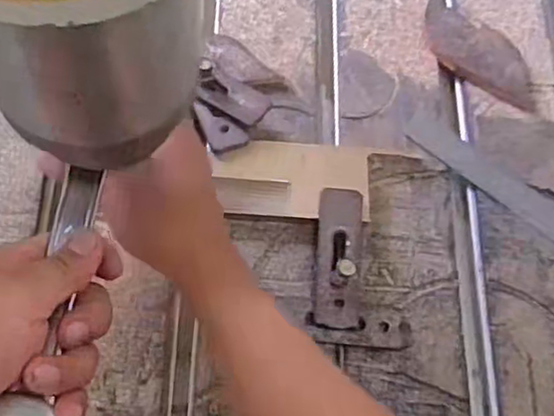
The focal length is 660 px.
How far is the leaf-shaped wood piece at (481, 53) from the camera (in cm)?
53.1
